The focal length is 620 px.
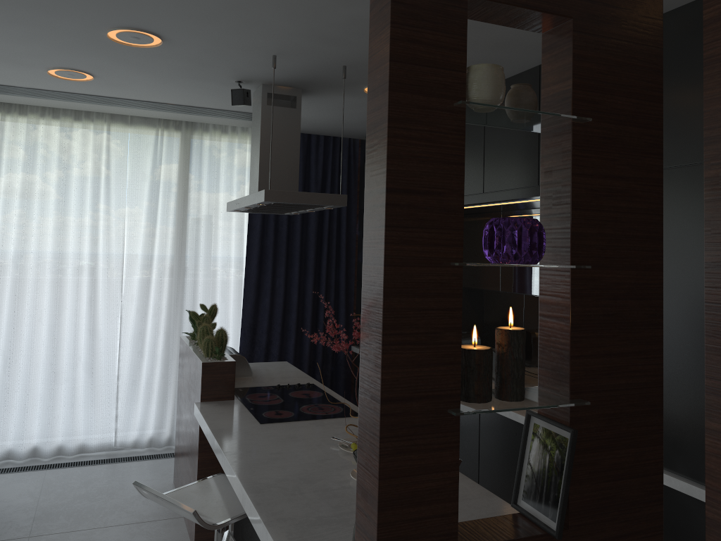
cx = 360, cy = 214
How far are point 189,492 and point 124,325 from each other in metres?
2.66

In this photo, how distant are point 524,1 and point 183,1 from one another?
1.64 m

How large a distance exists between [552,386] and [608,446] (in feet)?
0.58

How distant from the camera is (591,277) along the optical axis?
4.55 feet

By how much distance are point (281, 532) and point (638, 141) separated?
1.42 metres

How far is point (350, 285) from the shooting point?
17.8 ft

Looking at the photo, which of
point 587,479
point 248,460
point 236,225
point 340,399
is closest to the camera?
point 587,479

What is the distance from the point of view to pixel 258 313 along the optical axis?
16.8 feet

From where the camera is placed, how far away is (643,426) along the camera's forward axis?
1.43 metres

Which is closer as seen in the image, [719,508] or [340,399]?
[719,508]

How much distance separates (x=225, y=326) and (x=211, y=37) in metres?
2.73

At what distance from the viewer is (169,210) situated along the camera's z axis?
16.1 ft

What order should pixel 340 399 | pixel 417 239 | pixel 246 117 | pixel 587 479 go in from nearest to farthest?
pixel 417 239
pixel 587 479
pixel 340 399
pixel 246 117

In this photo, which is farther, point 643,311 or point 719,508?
point 719,508

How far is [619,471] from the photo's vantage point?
4.57ft

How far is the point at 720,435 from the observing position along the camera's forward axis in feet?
6.63

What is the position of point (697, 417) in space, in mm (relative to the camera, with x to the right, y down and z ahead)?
(1224, 735, 2259)

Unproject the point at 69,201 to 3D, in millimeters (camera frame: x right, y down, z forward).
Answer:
(-2176, -98, 4648)

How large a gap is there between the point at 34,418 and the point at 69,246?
1255mm

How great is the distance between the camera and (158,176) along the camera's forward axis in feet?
15.9

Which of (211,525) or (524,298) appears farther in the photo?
(524,298)

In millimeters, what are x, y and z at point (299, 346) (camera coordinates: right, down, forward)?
(-514, 1108, 5251)

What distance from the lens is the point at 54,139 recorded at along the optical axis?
4.65 m
